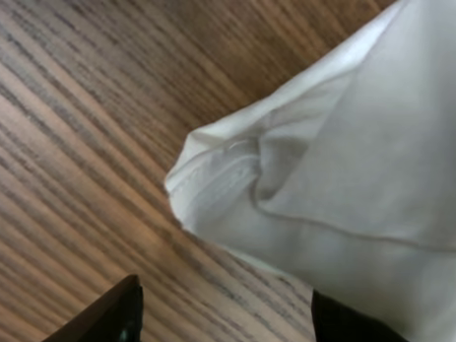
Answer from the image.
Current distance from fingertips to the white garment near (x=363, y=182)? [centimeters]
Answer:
5 cm.
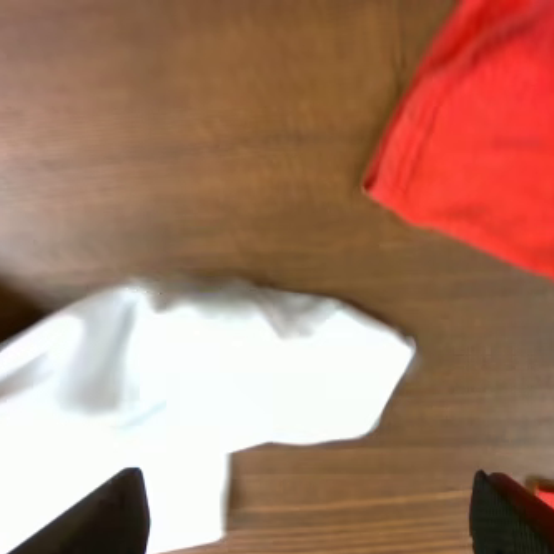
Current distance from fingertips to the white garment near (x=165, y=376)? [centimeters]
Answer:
16 cm.
